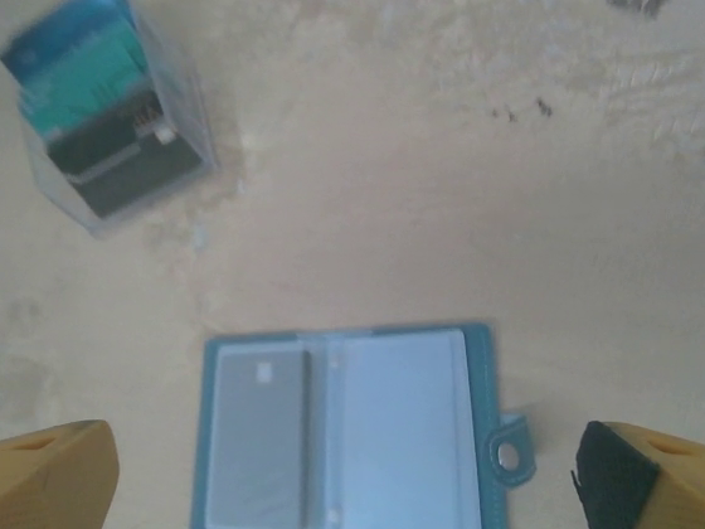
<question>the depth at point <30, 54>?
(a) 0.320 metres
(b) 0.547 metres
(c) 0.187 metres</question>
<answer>a</answer>
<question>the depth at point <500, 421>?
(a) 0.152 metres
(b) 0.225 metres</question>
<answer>b</answer>
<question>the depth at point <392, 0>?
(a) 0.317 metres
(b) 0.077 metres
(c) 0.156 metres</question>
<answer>a</answer>
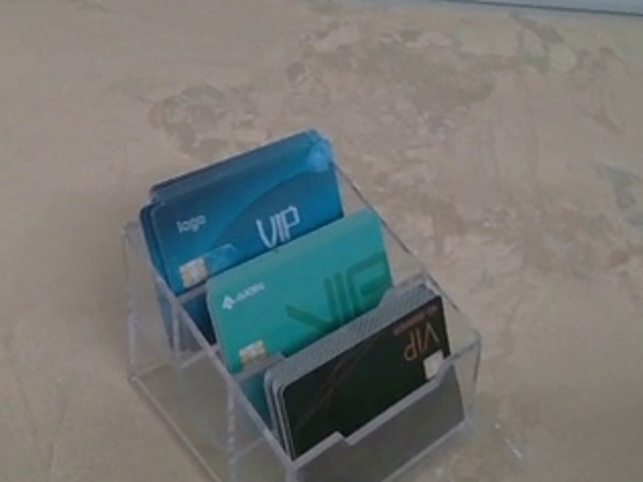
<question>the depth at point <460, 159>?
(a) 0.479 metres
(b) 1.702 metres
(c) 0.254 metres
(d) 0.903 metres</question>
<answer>a</answer>
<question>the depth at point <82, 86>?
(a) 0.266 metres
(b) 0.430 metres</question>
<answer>b</answer>
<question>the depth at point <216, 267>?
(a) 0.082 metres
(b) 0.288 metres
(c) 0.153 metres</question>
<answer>b</answer>
